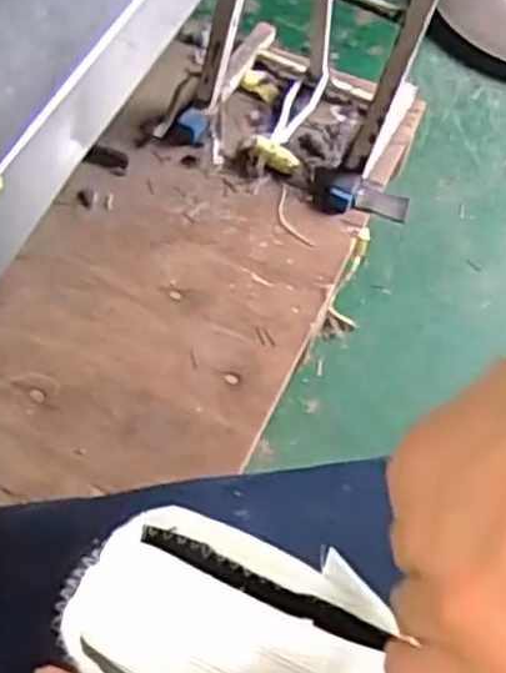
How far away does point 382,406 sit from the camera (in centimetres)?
110.3

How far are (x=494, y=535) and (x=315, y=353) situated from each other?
0.896 meters

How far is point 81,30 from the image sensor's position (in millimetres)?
394

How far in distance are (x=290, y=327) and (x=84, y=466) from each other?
29.0 centimetres

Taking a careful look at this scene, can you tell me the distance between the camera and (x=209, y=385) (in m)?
0.983

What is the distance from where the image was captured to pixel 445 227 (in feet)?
4.190

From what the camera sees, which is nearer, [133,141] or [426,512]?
[426,512]

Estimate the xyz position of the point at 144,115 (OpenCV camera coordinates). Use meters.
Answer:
(-0.157, -0.319, 1.205)

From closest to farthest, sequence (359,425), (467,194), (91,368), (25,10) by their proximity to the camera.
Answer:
1. (25,10)
2. (91,368)
3. (359,425)
4. (467,194)

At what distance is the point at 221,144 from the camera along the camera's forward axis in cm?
118.3

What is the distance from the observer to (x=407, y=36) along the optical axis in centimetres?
101.1

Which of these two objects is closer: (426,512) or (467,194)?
(426,512)

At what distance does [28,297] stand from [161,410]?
224mm

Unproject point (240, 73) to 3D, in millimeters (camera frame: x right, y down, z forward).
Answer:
(-18, -388, 1234)

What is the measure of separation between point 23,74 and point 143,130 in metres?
0.836

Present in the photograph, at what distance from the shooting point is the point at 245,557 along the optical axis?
38.0 cm

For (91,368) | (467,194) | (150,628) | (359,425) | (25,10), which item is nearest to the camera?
(150,628)

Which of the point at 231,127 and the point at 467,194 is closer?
the point at 231,127

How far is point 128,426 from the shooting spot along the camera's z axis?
3.119 feet

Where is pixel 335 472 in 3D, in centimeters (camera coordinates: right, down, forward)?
(4.1, 6.8, 43.9)

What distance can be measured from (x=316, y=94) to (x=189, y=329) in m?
0.404

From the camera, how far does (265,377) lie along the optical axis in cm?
100.0

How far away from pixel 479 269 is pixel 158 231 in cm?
46.8
